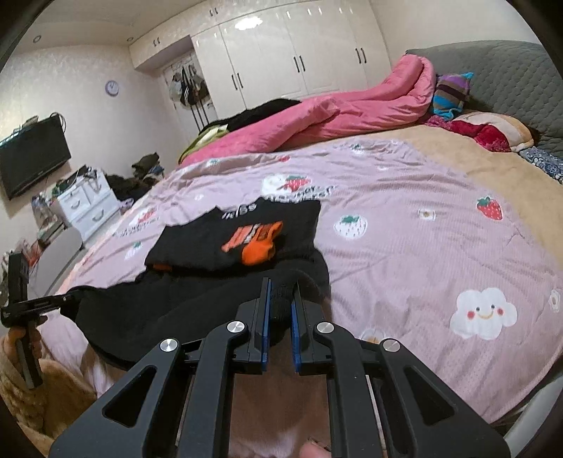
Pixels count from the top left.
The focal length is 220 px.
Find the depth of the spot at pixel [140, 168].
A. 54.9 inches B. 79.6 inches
B.
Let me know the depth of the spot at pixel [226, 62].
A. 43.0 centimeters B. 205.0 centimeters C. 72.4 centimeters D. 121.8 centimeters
B.
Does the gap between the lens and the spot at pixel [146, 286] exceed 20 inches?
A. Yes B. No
B.
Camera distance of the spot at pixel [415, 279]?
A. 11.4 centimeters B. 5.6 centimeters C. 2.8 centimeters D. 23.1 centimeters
D.
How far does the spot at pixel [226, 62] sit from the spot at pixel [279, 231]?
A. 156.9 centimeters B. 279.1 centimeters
B.
